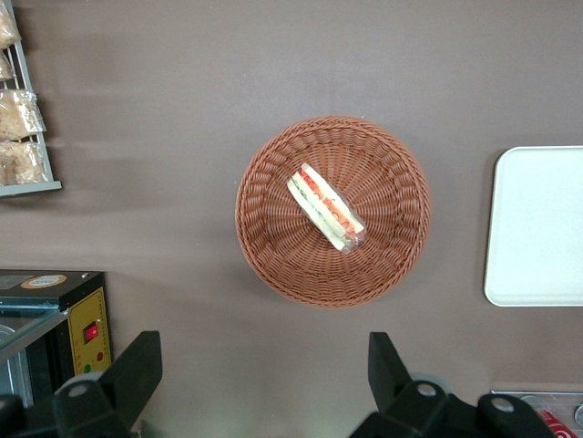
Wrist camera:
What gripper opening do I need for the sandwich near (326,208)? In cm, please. 5.1 centimetres
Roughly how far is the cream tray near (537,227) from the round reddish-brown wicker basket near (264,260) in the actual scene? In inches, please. 17.7 inches
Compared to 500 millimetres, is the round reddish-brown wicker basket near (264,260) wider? No
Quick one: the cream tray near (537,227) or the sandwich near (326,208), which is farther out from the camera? The cream tray
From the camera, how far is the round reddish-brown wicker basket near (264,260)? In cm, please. 56.1 centimetres
